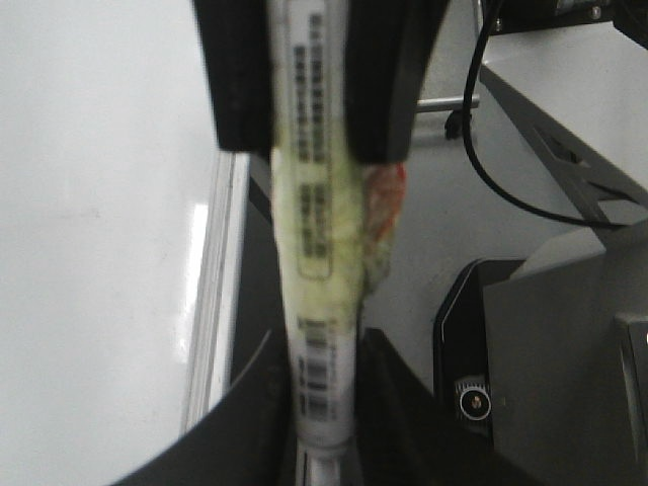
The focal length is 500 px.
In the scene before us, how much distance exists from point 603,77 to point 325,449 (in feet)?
1.30

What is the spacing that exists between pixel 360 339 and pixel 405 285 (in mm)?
1057

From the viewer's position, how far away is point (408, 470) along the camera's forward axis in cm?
6.4

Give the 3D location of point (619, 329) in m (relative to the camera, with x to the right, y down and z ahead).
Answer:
(0.279, 0.101, 0.478)

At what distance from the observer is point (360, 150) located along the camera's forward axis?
2.70 inches

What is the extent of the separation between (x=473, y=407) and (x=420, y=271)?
36.2 centimetres

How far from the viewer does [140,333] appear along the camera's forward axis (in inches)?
8.58

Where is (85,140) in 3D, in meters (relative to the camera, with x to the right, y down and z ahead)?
(-0.111, -0.038, 0.235)

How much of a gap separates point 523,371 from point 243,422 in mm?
719

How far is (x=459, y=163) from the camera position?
1.22m

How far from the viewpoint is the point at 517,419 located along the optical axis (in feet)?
2.38

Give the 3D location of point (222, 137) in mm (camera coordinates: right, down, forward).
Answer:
(-13, -11, 66)

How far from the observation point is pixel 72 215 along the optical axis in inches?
8.74

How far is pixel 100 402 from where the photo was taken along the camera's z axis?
204 mm

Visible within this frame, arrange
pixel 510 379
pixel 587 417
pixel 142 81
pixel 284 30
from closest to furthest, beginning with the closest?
pixel 284 30
pixel 142 81
pixel 587 417
pixel 510 379

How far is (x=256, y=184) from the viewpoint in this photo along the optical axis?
0.874 ft

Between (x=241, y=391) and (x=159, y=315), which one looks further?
(x=159, y=315)

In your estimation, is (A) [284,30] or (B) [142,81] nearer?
(A) [284,30]

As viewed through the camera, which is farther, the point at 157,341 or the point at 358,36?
the point at 157,341

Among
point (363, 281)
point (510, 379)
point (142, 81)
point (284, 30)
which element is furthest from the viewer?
point (510, 379)

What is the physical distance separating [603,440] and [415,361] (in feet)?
1.91

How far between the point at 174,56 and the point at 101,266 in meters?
0.12

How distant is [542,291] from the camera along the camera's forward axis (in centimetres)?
64.2
